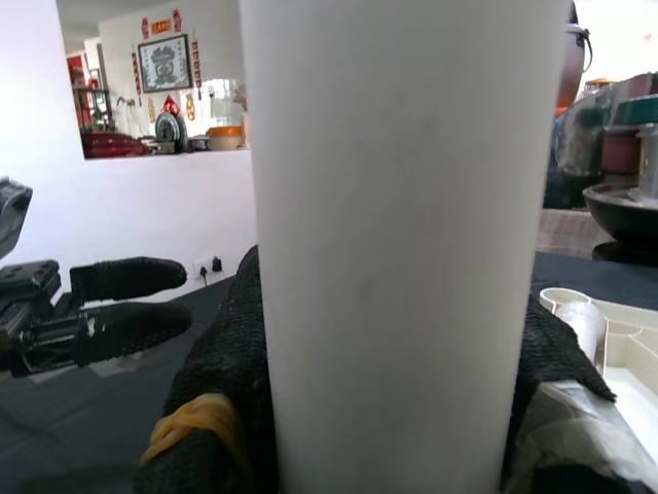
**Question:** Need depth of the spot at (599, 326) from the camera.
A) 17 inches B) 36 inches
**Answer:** A

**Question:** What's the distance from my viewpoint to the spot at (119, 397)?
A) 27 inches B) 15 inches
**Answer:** B

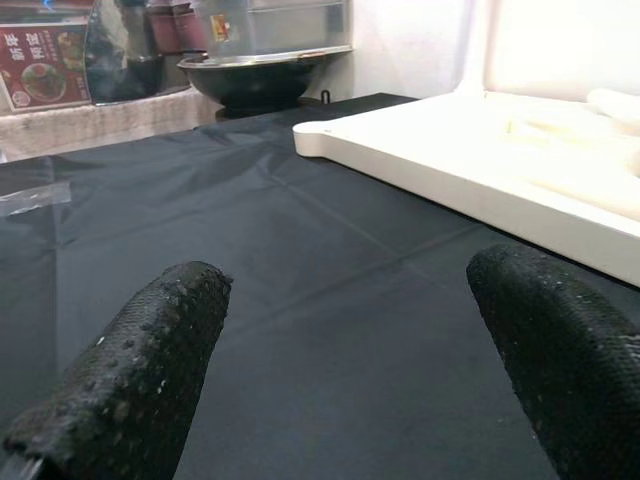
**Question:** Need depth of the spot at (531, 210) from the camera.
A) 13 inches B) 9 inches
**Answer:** A

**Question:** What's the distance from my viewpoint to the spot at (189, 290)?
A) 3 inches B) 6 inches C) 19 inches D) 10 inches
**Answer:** A

